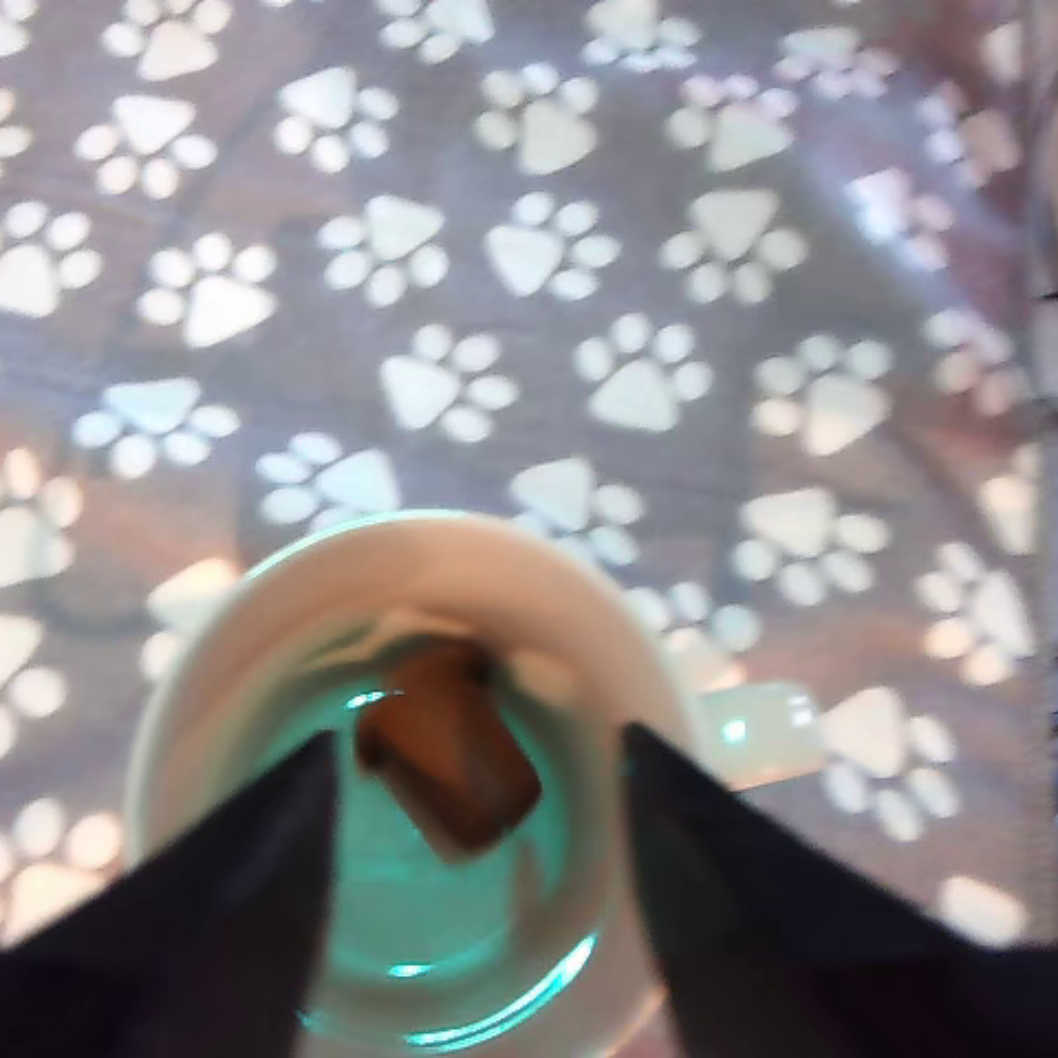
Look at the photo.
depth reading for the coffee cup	16 centimetres
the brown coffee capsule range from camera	20 centimetres
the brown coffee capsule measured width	4 centimetres
